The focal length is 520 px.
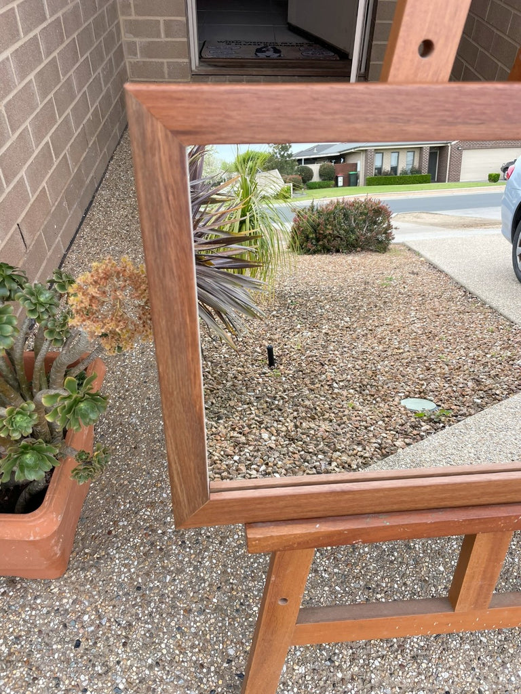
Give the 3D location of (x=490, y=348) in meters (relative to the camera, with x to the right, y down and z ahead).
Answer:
(0.37, 0.00, 0.84)

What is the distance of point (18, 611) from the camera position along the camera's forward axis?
1.17m

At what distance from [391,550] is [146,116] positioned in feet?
4.00

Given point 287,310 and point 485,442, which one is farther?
point 287,310

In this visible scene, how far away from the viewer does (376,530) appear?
82cm

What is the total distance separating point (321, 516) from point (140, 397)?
106 cm

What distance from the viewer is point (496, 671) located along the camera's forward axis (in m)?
1.12

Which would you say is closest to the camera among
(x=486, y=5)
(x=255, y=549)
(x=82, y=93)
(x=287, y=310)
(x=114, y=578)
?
(x=255, y=549)

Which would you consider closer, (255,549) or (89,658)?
(255,549)

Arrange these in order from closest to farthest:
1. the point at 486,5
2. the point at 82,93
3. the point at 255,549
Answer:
the point at 255,549
the point at 82,93
the point at 486,5

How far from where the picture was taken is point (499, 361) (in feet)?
2.73

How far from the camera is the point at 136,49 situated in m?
3.48

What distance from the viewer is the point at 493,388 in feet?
2.76

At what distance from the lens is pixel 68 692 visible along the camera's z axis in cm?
105

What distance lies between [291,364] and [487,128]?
0.54 metres

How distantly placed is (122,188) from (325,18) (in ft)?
8.43

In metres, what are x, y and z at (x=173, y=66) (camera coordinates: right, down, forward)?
(-0.60, -1.94, 3.57)

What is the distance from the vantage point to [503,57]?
313cm

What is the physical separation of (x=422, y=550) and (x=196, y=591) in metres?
0.59

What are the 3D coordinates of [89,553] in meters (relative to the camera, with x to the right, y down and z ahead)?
(-0.43, 0.52, 1.29)

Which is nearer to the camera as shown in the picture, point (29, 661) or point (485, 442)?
point (485, 442)

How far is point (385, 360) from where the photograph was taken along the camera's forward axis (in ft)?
2.88

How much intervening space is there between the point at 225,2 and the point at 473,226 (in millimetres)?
7729
